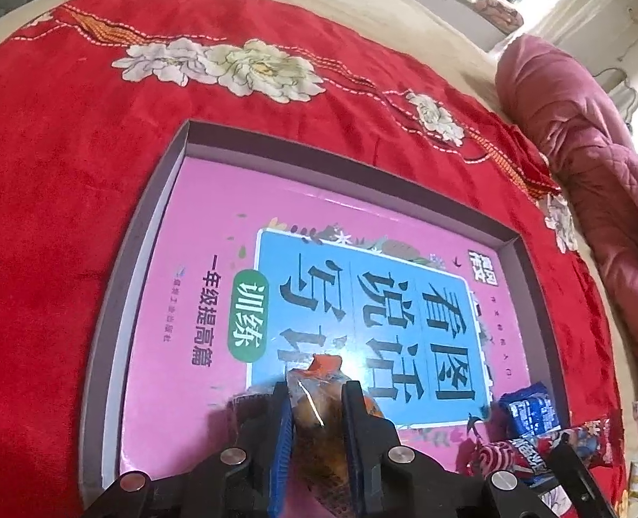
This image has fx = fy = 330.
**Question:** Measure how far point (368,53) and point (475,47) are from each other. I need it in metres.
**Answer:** 1.180 metres

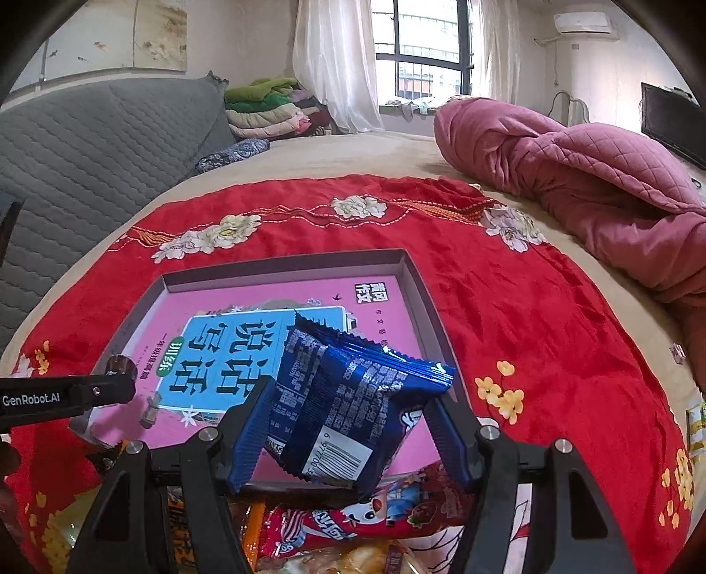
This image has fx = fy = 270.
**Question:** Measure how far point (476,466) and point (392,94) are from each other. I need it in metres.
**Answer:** 3.505 metres

